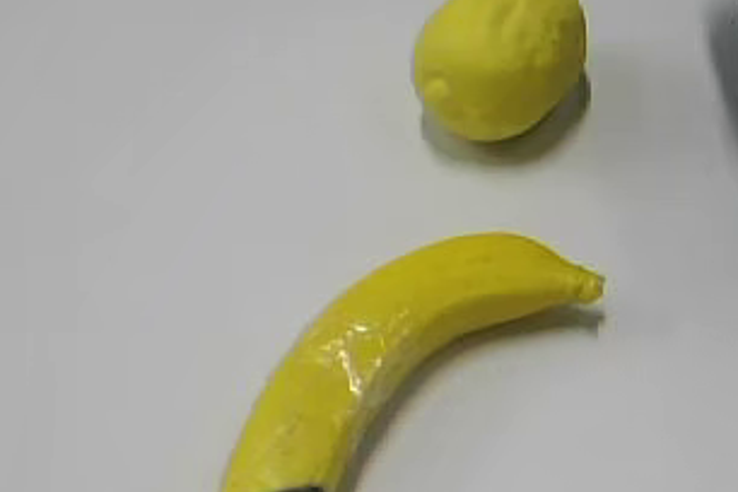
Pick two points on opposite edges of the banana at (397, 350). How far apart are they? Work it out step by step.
Real size ≈ 13.6 cm
Edge pixels: (226, 472), (547, 246)
Size in the image = √((547 - 226)² + (472 - 246)²) = 393 px
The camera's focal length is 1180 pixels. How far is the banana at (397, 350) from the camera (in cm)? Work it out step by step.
Depth = focal length · real size / size in the image = 1180 · 13.6 / 393 = 40.8 cm
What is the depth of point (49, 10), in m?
0.551
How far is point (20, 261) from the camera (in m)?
0.449
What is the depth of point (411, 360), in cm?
40.1
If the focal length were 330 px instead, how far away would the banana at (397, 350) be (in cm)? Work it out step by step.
Depth = focal length · real size / size in the image = 330 · 13.6 / 393 = 11.4 cm
